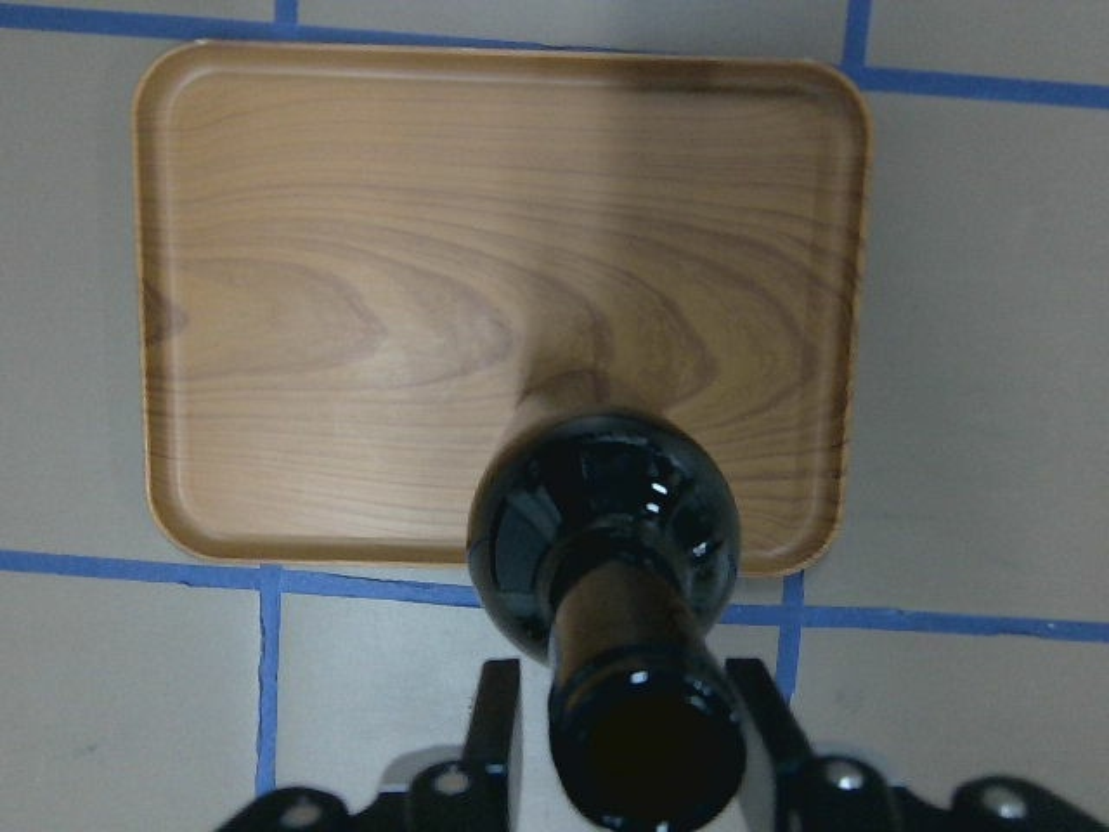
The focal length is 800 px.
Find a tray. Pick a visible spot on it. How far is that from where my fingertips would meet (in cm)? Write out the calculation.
Where the fingertips would meet: at (621, 706), depth ~ 16.0 cm
Tray: at (390, 238), depth ~ 35.1 cm
Ahead = object depth - fingertip depth = 35.1 - 16.0 = 19.1 cm
Right of the fingertips ~ -8.7 cm
Down from the fingertips ~ -13.5 cm
Straight-line distance = sqrt(ahead**2 + right**2 + down**2) = sqrt(19.1**2 + (-8.7)**2 + (-13.5)**2) = 25.0 cm
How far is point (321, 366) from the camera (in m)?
0.36
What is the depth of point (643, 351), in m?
0.36
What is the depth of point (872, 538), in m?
0.37
